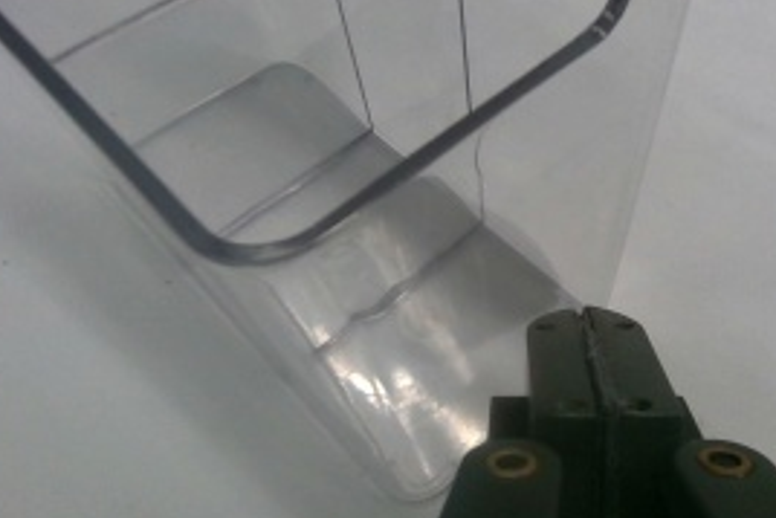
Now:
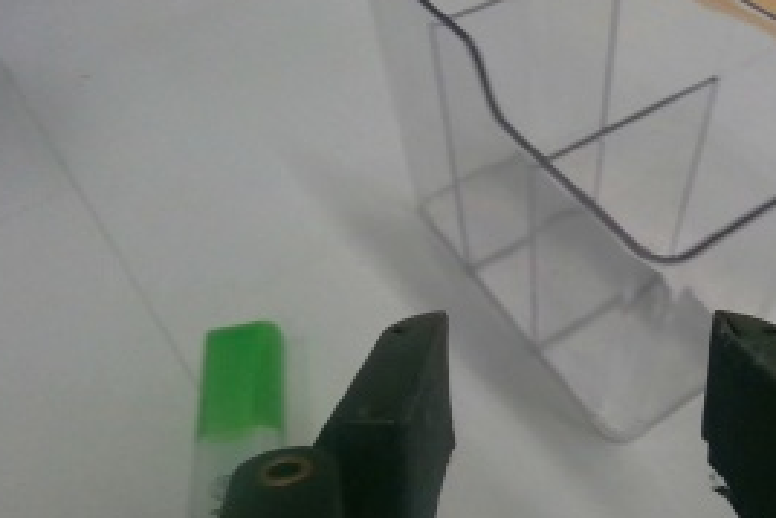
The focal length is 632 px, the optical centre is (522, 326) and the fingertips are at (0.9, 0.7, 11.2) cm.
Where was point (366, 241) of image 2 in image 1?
[28, 236]
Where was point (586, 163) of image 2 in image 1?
[340, 61]
